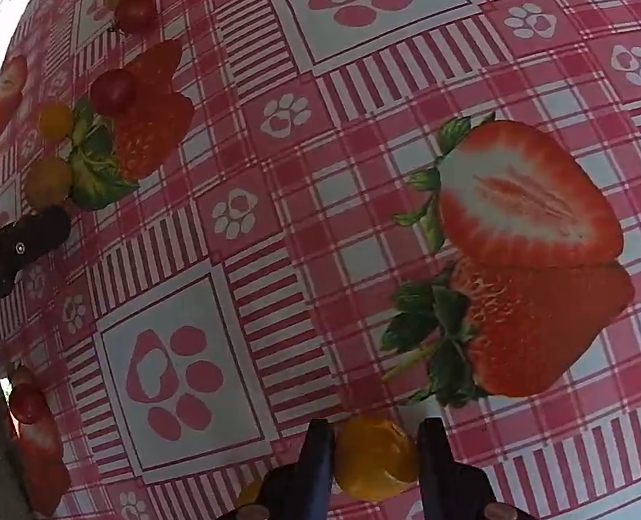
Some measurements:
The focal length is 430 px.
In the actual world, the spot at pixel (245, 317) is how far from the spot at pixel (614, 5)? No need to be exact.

Straight line: 185 mm.

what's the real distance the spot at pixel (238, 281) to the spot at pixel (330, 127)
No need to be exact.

They're about 62 mm apart.

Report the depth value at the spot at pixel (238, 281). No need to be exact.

Approximately 149 mm.

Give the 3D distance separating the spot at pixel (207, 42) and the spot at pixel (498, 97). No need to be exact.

Around 127 mm, point to point.

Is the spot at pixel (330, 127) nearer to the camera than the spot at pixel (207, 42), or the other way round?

The closer one is the spot at pixel (330, 127).

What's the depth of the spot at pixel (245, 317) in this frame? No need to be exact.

146 mm.

